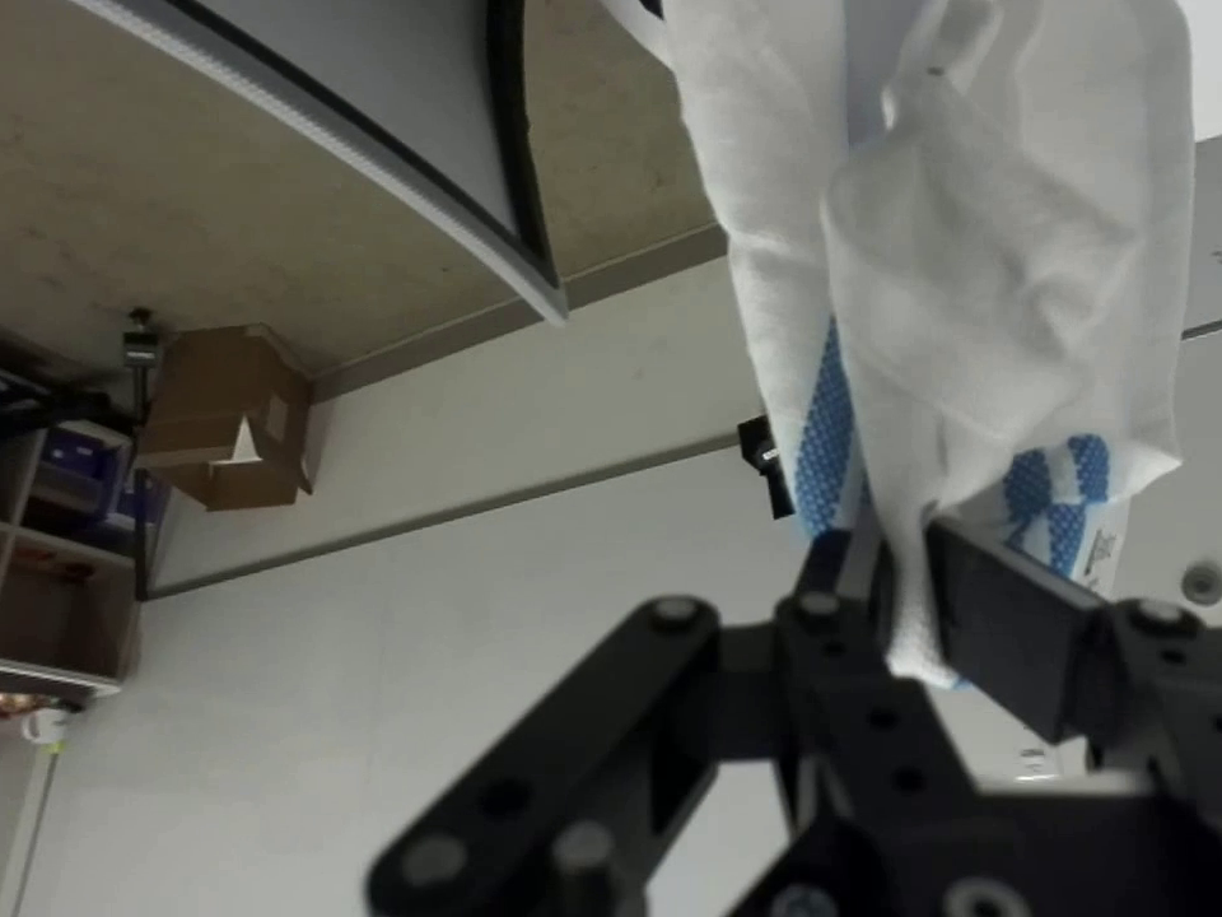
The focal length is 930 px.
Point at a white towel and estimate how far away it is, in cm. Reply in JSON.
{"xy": [957, 231], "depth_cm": 14.7}
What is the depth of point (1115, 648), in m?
0.117
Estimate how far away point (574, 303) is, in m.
2.242
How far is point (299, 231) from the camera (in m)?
2.112
